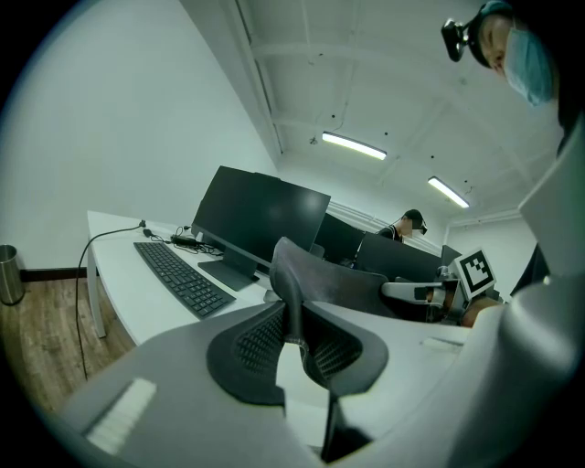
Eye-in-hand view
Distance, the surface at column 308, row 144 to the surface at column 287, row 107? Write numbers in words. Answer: Four feet.
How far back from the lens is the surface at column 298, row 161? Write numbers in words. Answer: Twelve feet.
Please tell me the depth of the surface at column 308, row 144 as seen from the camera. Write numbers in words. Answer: Eleven feet.
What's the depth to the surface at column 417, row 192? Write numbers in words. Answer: Nine feet.
